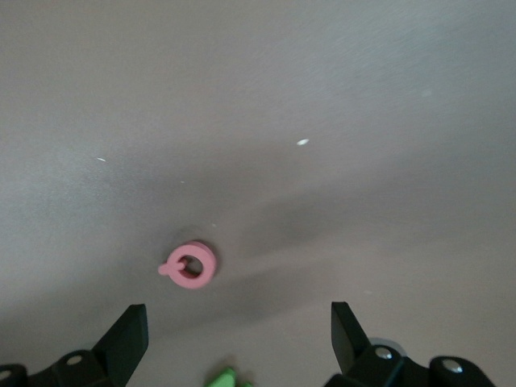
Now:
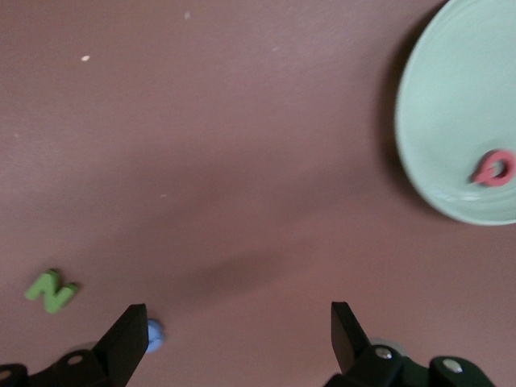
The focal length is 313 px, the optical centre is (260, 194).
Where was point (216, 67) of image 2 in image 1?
[458, 151]
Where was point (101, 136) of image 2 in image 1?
[312, 229]
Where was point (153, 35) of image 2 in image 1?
[390, 116]
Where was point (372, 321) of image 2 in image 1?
out of view
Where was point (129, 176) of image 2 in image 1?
[338, 272]
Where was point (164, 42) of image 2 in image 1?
[401, 123]
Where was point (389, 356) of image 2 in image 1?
on the gripper
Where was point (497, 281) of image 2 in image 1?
out of view
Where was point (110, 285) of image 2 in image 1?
out of view
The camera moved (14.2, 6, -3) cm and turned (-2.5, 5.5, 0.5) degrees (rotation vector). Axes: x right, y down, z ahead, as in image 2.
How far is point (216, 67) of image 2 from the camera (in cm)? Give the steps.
In image 1: (458, 151)
Lens distortion: small
Without the rotation = (458, 151) rotated by (2.5, -5.5, -0.5) degrees = (419, 138)
Disparity in x = 419 - 216 = 203 px
Pixels from centre = 419 - 260 = 159 px
Depth = (focal length * move right - pixels from centre * move ahead) / disparity = (313 * 14.2 - 159 * (-3)) / 203 = (4444.6 - (-477)) / 203 = 4921.6 / 203 = 24.2 cm
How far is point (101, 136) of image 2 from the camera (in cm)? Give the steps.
In image 1: (312, 229)
Lens distortion: small
Without the rotation = (312, 229) rotated by (2.5, -5.5, -0.5) degrees = (282, 215)
Disparity in x = 282 - 101 = 181 px
Pixels from centre = 282 - 260 = 22 px
Depth = (focal length * move right - pixels from centre * move ahead) / disparity = (313 * 14.2 - 22 * (-3)) / 181 = (4444.6 - (-66)) / 181 = 4510.6 / 181 = 24.9 cm
